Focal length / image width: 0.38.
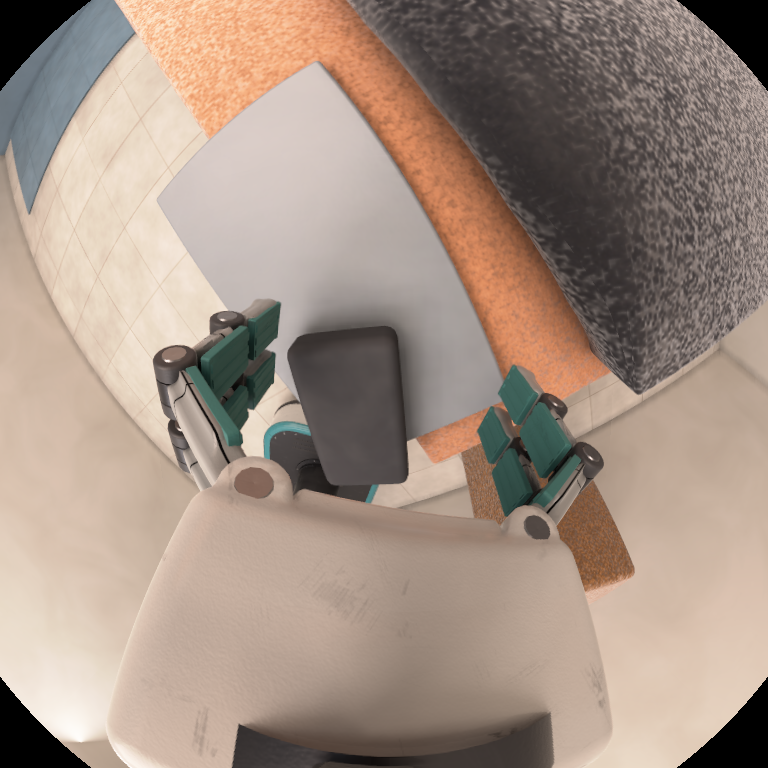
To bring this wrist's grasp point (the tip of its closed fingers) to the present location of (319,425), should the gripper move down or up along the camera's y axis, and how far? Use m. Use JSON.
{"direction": "down", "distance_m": 0.035}

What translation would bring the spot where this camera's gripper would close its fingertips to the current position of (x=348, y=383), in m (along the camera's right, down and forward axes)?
(-0.025, 0.006, 0.029)

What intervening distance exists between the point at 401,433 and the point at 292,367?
8.6 cm

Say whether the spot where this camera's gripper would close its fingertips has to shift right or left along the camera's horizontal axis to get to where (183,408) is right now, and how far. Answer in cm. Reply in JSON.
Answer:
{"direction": "left", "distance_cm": 5.6}

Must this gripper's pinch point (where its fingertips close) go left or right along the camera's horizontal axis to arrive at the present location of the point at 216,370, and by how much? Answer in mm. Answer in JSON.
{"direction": "left", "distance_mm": 58}

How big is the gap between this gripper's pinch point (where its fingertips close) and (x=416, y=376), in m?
0.06

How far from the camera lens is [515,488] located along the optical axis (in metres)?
0.11

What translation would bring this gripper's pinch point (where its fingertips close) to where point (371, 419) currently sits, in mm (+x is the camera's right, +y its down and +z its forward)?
(-11, 30, 43)

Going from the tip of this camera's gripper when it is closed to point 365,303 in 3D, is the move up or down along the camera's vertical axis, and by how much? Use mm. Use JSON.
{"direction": "up", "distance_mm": 45}

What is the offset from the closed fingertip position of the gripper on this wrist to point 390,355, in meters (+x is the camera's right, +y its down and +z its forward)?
(0.001, -0.010, 0.019)

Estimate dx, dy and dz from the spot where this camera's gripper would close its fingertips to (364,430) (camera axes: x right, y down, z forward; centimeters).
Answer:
(-1.6, 3.8, 4.8)

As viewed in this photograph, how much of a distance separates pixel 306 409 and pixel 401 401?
6.4cm

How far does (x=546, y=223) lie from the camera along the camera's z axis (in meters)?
0.11

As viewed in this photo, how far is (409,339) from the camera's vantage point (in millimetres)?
193

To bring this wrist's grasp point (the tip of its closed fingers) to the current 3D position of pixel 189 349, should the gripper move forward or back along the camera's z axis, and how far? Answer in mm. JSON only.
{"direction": "back", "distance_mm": 71}

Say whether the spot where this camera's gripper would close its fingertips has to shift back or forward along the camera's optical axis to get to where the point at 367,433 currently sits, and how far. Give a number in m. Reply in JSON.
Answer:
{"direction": "forward", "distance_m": 0.050}

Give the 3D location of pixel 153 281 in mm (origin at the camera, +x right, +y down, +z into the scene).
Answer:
(-925, -411, 860)

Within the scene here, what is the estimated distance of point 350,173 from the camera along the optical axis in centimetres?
13.7

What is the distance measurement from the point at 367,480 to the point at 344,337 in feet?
0.39

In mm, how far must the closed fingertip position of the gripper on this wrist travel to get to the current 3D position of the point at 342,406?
53
